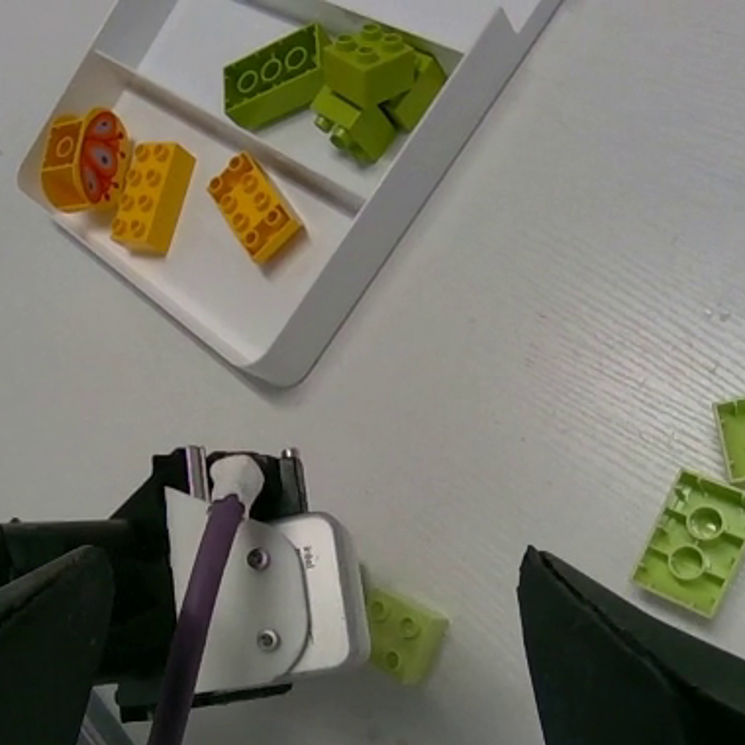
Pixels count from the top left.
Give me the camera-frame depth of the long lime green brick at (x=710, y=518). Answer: 28.6 centimetres
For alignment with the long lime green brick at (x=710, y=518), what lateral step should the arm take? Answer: 14.2 centimetres to the right
